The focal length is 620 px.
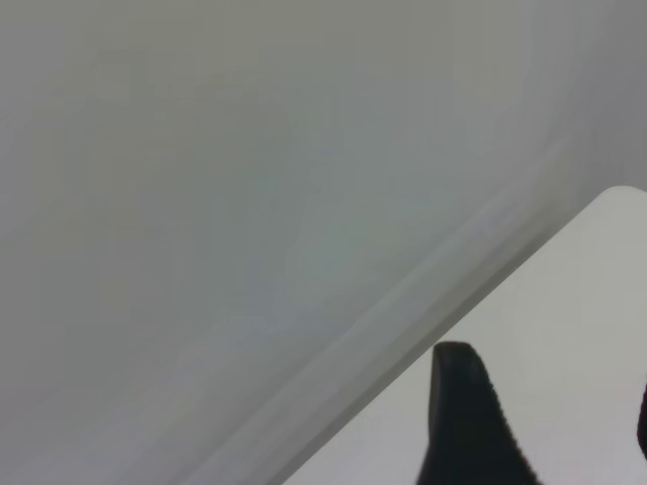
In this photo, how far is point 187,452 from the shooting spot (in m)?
0.521

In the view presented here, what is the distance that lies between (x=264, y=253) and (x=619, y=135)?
0.466m

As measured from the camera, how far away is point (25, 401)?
1.291 ft

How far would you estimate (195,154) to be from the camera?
37.2 centimetres

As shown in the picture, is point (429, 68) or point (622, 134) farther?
point (622, 134)

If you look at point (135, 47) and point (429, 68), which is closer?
point (135, 47)

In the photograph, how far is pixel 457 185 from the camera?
0.566 m

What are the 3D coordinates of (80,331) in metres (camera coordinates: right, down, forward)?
(-0.156, 0.051, 0.390)

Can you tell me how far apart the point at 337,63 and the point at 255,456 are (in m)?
0.371

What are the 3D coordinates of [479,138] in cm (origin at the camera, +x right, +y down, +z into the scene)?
(13.2, -9.8, 54.9)

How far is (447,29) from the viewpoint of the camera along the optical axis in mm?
454

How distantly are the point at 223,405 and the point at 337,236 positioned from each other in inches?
6.75

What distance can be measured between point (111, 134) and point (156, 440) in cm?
26.3

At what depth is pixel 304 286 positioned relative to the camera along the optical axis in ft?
1.662

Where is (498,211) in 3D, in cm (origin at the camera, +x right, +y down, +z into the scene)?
(17.2, -3.9, 63.3)

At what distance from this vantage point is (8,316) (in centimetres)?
35.5

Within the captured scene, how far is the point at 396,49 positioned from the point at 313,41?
0.074m

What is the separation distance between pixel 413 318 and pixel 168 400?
0.884 feet

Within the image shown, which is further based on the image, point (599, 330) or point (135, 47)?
point (599, 330)

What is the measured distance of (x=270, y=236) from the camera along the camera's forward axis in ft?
1.478

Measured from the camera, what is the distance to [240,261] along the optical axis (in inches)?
17.49

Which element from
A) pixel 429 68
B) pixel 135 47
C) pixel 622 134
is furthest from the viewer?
pixel 622 134

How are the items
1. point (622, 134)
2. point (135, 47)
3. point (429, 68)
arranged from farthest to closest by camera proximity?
point (622, 134)
point (429, 68)
point (135, 47)
